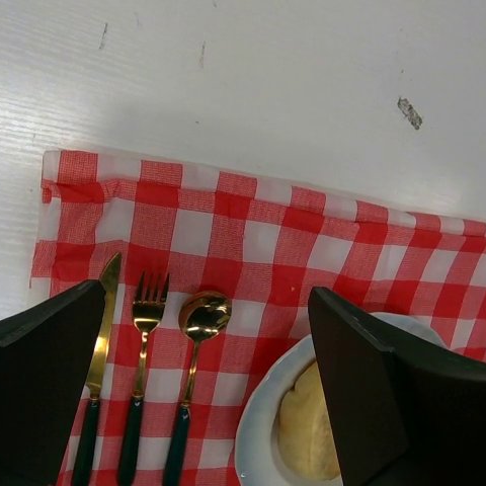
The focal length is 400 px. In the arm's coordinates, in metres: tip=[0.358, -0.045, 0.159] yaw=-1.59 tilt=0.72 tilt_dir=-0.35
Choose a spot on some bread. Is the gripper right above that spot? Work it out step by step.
Bread: at (306, 442)
Going straight down, the gripper lands at: (158, 232)
Error right in the picture ≈ 0.095 m
Error up in the picture ≈ -0.148 m
Picture right, in the arm's axes = (cos(yaw), sin(yaw)) = (cos(-1.59), sin(-1.59)) = (-0.019, -1.000)
Picture up, in the arm's axes = (-sin(yaw), cos(yaw)) = (1.000, -0.019)
Move = error right × picture right + error up × picture up = 0.095 × (-0.019, -1.000) + (-0.148) × (1.000, -0.019) = (-0.150, -0.092) m
New position = tip + move = (0.358, -0.045) + (-0.150, -0.092) = (0.208, -0.137) m
Length of the move = √((-0.150)² + (-0.092)²) = 0.176 m
Lined up (within 0.02 m)? 0.176 ≥ 0.02, so no
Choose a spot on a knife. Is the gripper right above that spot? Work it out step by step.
Knife: at (110, 275)
Going straight down, the gripper lands at: (158, 232)
Error right in the picture ≈ -0.033 m
Error up in the picture ≈ -0.031 m
Picture right, in the arm's axes = (cos(yaw), sin(yaw)) = (cos(-1.59), sin(-1.59)) = (-0.019, -1.000)
Picture up, in the arm's axes = (-sin(yaw), cos(yaw)) = (1.000, -0.019)
Move = error right × picture right + error up × picture up = -0.033 × (-0.019, -1.000) + (-0.031) × (1.000, -0.019) = (-0.030, 0.034) m
New position = tip + move = (0.358, -0.045) + (-0.030, 0.034) = (0.328, -0.011) m
Length of the move = √((-0.030)² + 0.034²) = 0.045 m
Lined up (within 0.02 m)? 0.045 ≥ 0.02, so no
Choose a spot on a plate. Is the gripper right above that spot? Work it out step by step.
Plate: at (258, 463)
Going straight down, the gripper lands at: (158, 232)
Error right in the picture ≈ 0.074 m
Error up in the picture ≈ -0.189 m
Picture right, in the arm's axes = (cos(yaw), sin(yaw)) = (cos(-1.59), sin(-1.59)) = (-0.019, -1.000)
Picture up, in the arm's axes = (-sin(yaw), cos(yaw)) = (1.000, -0.019)
Move = error right × picture right + error up × picture up = 0.074 × (-0.019, -1.000) + (-0.189) × (1.000, -0.019) = (-0.190, -0.070) m
New position = tip + move = (0.358, -0.045) + (-0.190, -0.070) = (0.168, -0.115) m
Length of the move = √((-0.190)² + (-0.070)²) = 0.202 m
Lined up (within 0.02 m)? 0.202 ≥ 0.02, so no
